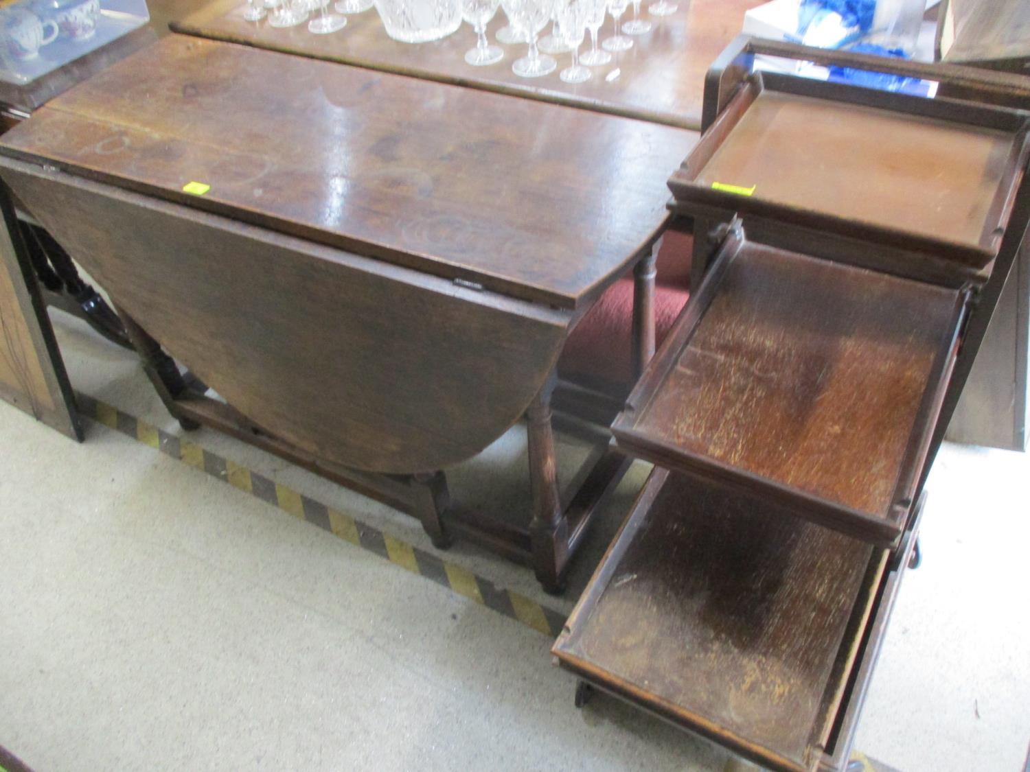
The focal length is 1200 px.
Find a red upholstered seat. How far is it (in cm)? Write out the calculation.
Pixel: (614, 323)
Opposite edges: (575, 381), (692, 241)
Span in the image = sqrt((692 - 575)^2 + (381 - 241)^2) = 182 px
True span ≈ 35.5 cm
Depth = focal length * true span / span in the image = 1200 * 35.5 / 182 = 234.1 cm
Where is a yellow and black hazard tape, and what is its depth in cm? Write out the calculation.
Pixel: (331, 520)
Opposite edges: (79, 401), (557, 627)
Span in the image = sqrt((557 - 79)^2 + (627 - 401)^2) = 529 px
True span ≈ 108.4 cm
Depth = focal length * true span / span in the image = 1200 * 108.4 / 529 = 245.9 cm
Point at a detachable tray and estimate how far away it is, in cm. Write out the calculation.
Pixel: (800, 385)
Opposite edges: (640, 382), (943, 388)
Span in the image = sqrt((943 - 640)^2 + (388 - 382)^2) = 303 px
True span ≈ 43.8 cm
Depth = focal length * true span / span in the image = 1200 * 43.8 / 303 = 173.5 cm
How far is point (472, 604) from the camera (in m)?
2.284
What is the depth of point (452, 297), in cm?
180.8
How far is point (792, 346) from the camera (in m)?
1.787
